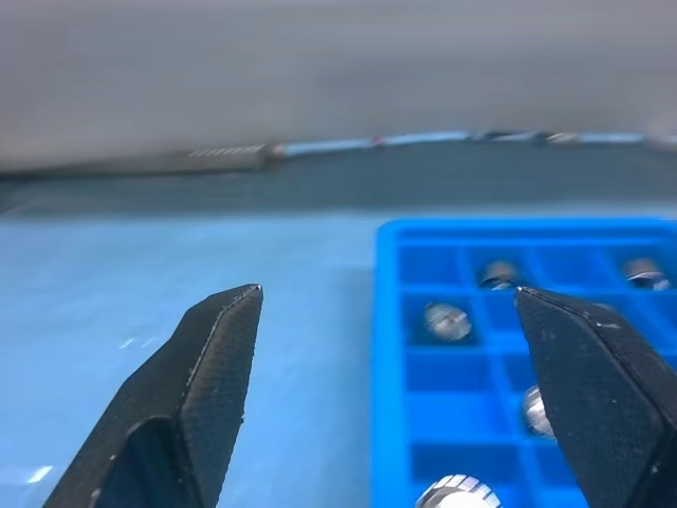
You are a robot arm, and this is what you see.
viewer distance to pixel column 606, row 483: 0.069 m
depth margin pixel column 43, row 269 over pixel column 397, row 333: 0.179 m
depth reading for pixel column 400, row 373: 0.201 m
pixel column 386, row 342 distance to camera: 0.220 m
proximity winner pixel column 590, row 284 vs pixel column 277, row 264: Pixel column 590, row 284
